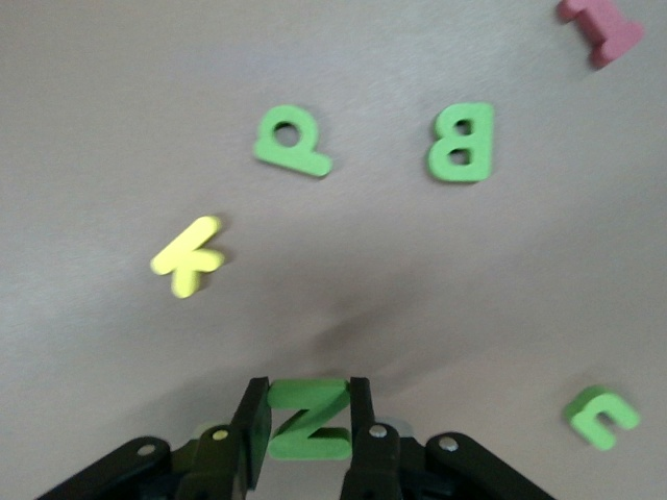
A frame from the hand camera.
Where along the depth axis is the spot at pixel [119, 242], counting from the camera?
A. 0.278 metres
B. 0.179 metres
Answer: B
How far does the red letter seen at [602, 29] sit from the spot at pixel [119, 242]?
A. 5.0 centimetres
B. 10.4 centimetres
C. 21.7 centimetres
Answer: C
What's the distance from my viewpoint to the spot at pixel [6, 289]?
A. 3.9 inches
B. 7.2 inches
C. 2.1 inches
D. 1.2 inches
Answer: B
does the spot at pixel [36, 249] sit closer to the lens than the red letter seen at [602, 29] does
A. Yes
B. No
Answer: B
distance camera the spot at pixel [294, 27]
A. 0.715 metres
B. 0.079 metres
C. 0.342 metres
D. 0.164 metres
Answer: D
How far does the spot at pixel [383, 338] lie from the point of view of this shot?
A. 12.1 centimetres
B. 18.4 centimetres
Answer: B
